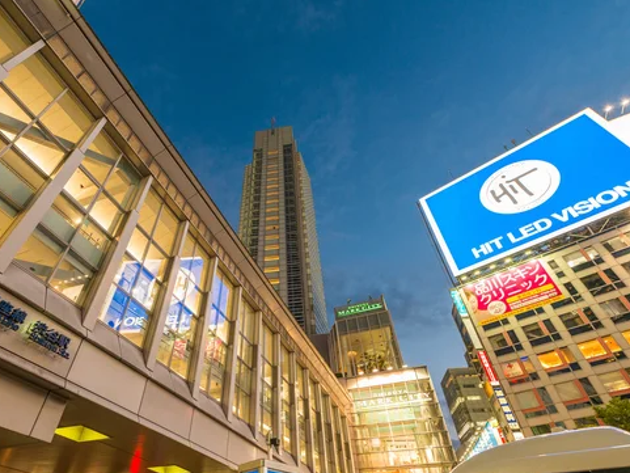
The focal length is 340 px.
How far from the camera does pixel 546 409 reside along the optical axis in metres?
36.6

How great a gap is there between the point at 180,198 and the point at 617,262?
49.1m

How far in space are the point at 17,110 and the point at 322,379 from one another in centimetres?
2737

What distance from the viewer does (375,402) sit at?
1443 inches

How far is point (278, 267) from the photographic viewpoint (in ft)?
257

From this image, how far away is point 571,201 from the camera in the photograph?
13.6m

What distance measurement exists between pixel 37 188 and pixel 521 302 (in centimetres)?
2034

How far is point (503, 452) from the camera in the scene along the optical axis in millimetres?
5473

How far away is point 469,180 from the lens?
18.1 m

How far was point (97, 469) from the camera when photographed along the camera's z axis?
1143 centimetres

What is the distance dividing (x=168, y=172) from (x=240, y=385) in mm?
10484

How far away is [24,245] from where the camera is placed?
8.34 metres

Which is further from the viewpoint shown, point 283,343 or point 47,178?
point 283,343

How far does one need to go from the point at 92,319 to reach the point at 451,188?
17.0 meters

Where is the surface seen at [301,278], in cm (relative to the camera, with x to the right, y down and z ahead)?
(-321, 981, 7774)

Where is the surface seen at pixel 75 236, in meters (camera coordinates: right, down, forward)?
(-7.12, 0.02, 9.75)

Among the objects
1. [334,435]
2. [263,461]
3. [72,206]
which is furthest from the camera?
[334,435]

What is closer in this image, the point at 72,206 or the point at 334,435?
the point at 72,206

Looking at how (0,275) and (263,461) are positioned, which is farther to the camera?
(263,461)

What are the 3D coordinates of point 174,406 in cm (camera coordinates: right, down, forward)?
(-461, 560, 1073)

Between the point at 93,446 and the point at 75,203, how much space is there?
7392 mm

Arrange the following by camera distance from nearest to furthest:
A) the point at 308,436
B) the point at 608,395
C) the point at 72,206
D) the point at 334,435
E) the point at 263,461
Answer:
the point at 263,461 < the point at 72,206 < the point at 308,436 < the point at 334,435 < the point at 608,395

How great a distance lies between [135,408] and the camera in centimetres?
915
